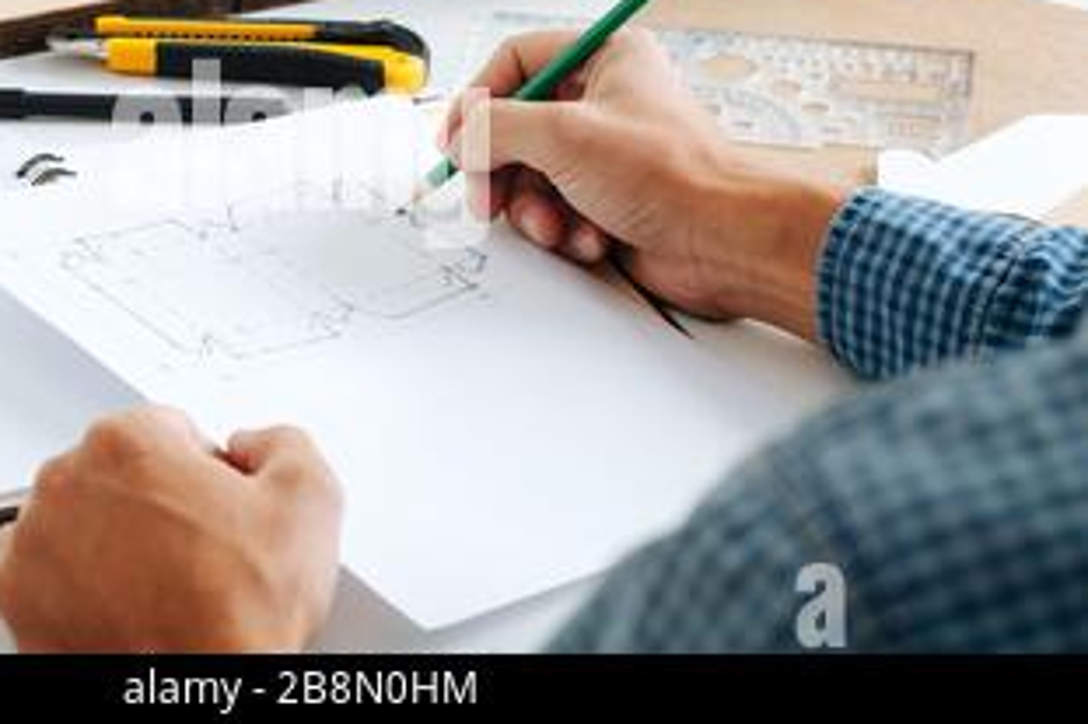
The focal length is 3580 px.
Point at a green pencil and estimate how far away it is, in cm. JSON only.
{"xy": [575, 57], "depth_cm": 148.9}
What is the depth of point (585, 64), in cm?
150.2
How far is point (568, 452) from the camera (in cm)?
132.2
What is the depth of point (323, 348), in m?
1.367
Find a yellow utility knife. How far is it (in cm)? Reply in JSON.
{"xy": [260, 50], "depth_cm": 157.4}
